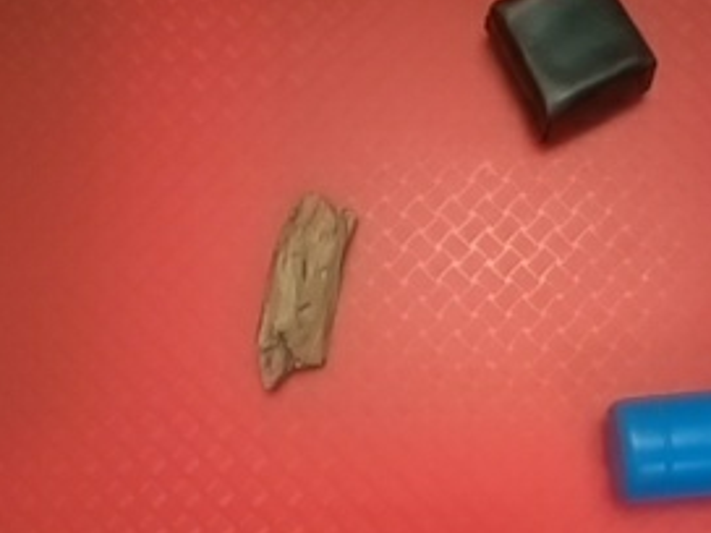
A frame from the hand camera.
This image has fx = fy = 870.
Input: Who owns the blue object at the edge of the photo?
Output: The photo cannot show that.
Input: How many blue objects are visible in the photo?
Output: One.
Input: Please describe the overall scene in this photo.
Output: A rough brown piece that resembles wood or bark lies on a red surface with a woven-looking texture. A glossy black block-like object is at the upper right, and a smooth blue object with a rounded end extends out of view at the lower right. Light reflects off part of the red surface.
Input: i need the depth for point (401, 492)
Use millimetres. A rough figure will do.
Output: Roughly 278 mm.
